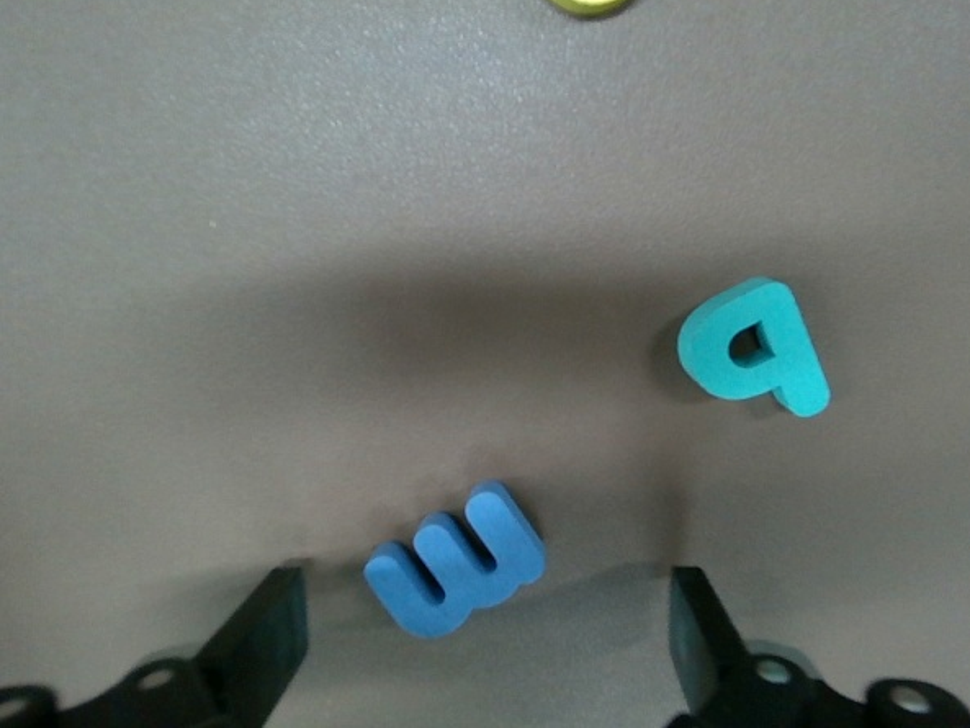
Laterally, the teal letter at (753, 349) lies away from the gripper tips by 0.06 m right.
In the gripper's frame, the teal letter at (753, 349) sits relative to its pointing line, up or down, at 0.06 m up.
